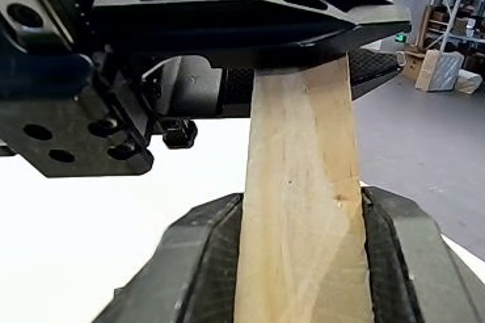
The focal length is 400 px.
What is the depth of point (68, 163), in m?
0.111
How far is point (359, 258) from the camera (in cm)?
8.4
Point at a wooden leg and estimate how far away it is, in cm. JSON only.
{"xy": [303, 272], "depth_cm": 8.4}
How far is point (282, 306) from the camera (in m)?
0.080
